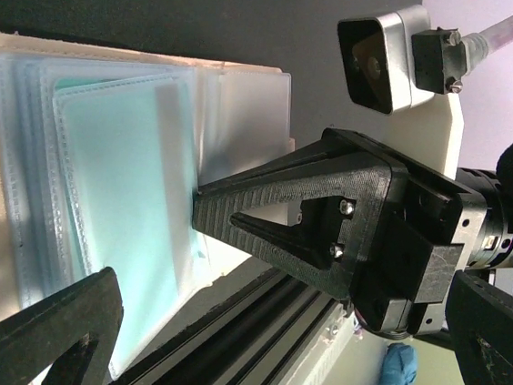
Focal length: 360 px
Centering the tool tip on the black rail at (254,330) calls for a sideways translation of 0.8 in to the left.
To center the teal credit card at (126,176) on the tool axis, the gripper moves 2.0 in to the left and 0.8 in up.
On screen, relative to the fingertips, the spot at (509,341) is lower.
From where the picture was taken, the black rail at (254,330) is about 9.1 in away.
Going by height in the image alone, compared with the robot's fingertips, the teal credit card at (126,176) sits higher.
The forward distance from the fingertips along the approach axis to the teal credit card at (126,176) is 1.1 in.
